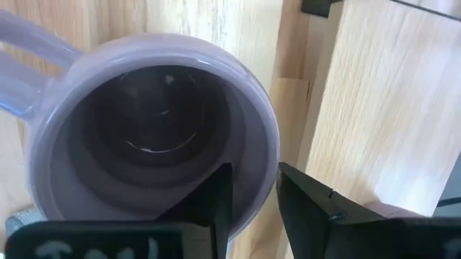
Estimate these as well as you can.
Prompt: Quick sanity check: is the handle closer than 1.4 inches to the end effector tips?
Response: No.

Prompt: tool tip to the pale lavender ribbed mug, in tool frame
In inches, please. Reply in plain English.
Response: Should be 2.3 inches to the left, 0.7 inches up and 1.6 inches forward.

